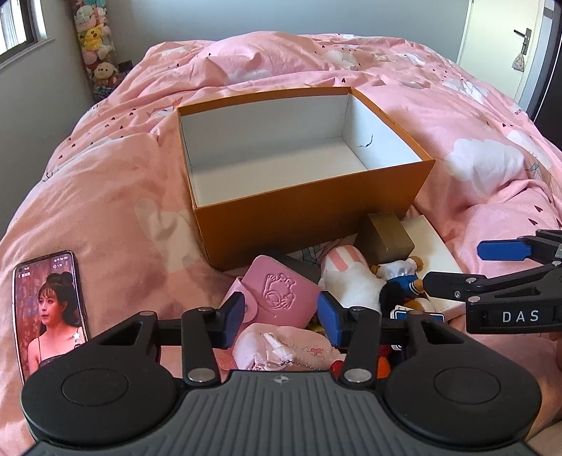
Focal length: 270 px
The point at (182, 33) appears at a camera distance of 151.4 centimeters.
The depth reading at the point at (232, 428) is 4.2 centimeters.
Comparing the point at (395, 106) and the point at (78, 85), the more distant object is the point at (78, 85).
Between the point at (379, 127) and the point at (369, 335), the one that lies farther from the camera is the point at (379, 127).
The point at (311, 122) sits 44.4 centimeters from the camera.
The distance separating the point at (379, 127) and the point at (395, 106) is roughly 12.4 centimeters.
